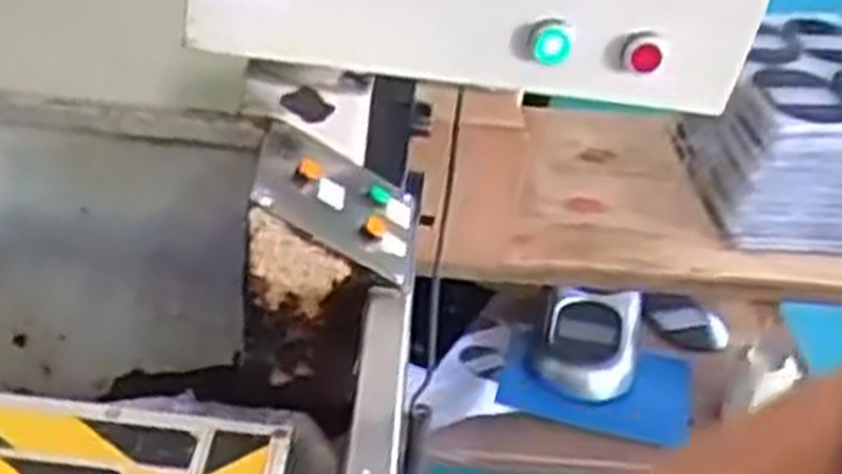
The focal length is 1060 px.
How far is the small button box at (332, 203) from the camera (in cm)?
78.6
